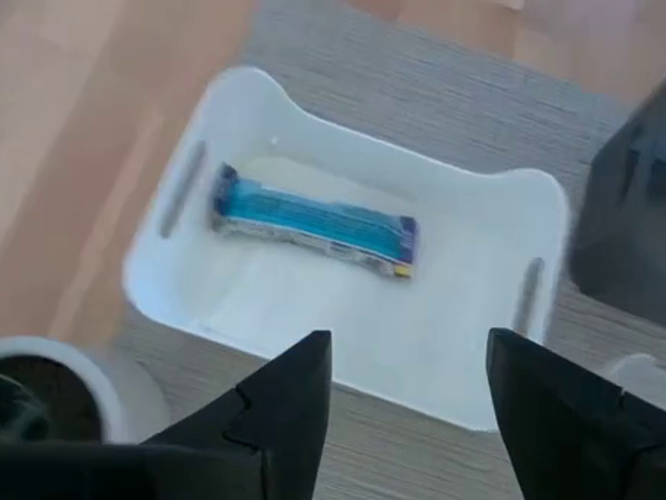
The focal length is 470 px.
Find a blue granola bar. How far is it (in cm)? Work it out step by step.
Pixel: (316, 230)
Endpoints: (214, 195), (414, 250)
Size in pixels = √((414 − 214)² + (250 − 195)²) = 207 px
True size ≈ 12.9 cm
Distance = focal length × true size / size in pixels = 470 × 12.9 / 207 = 29.3 cm
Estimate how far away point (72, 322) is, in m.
0.282
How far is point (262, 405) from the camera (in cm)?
7.0
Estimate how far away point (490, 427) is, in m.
0.212
